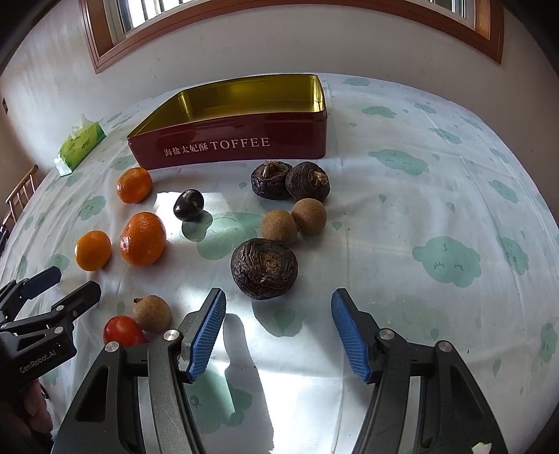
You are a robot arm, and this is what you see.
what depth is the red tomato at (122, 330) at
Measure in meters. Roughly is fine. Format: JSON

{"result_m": 0.10}

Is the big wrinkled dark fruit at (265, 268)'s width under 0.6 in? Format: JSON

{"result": false}

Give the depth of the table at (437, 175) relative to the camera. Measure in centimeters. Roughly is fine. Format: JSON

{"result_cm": 18}

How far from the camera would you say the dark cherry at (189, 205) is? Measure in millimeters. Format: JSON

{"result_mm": 157}

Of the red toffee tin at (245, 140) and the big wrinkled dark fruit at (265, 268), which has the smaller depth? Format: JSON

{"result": "big wrinkled dark fruit"}

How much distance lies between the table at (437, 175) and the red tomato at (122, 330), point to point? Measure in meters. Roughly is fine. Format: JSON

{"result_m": 0.31}

